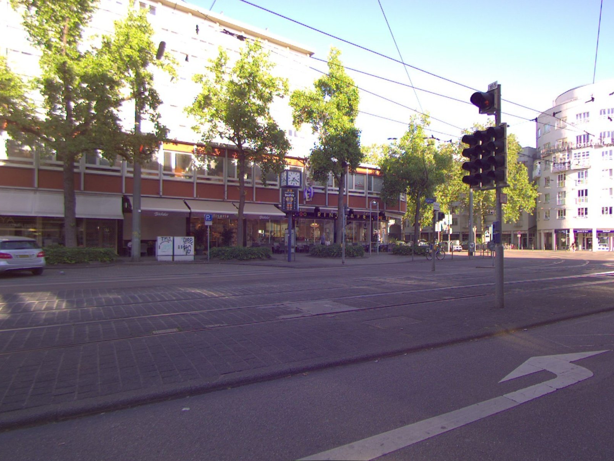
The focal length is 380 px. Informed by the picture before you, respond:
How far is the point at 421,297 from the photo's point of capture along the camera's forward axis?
27.3ft

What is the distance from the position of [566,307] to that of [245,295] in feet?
21.6

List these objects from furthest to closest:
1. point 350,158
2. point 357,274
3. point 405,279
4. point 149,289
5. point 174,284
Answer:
point 350,158
point 357,274
point 405,279
point 174,284
point 149,289

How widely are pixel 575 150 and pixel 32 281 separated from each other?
70780 mm

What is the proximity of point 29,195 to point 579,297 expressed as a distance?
1062 inches

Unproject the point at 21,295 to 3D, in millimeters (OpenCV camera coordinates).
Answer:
(-6482, 1415, 9062)

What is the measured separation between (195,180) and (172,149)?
8.17ft

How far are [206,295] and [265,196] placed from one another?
874 inches

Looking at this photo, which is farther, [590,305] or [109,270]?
[109,270]

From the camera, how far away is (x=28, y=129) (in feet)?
68.4

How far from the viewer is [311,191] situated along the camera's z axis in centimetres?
3276

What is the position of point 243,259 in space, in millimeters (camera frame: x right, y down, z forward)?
(-3762, 1657, 22807)

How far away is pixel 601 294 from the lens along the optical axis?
8543 millimetres

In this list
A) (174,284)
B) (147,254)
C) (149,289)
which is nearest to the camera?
(149,289)

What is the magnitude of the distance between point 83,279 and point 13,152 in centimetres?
2018

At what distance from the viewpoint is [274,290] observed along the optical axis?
9521 mm

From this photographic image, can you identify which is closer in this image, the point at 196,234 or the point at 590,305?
the point at 590,305

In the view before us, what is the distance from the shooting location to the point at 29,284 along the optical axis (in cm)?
1203

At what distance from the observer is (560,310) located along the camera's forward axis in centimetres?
669

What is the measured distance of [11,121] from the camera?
2282 centimetres

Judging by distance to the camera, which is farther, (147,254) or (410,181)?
(410,181)

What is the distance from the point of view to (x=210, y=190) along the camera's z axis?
28.5m

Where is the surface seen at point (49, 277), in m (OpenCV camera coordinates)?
(-9.55, 1.68, 14.75)
